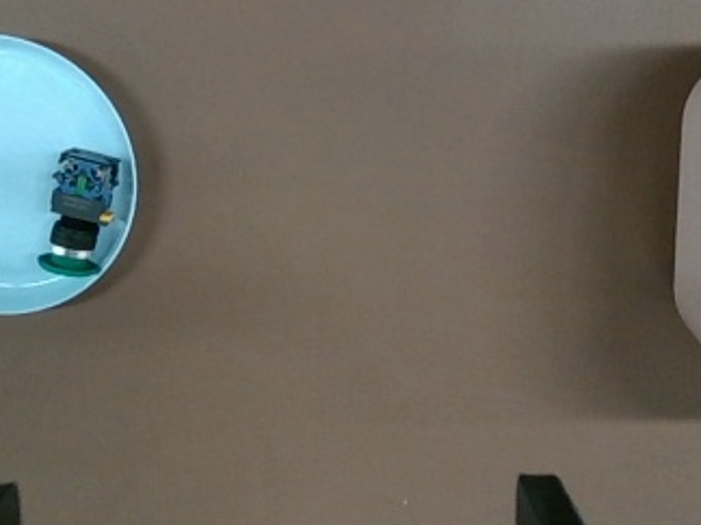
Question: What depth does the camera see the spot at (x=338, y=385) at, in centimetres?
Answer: about 59.6 centimetres

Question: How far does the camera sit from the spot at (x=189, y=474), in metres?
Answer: about 0.616 metres

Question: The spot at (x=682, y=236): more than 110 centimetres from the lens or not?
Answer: nope

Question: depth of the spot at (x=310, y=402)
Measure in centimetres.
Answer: about 60.0 centimetres

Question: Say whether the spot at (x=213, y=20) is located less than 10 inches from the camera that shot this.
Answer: nope

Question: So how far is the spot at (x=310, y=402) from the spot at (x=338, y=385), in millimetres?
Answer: about 24 millimetres

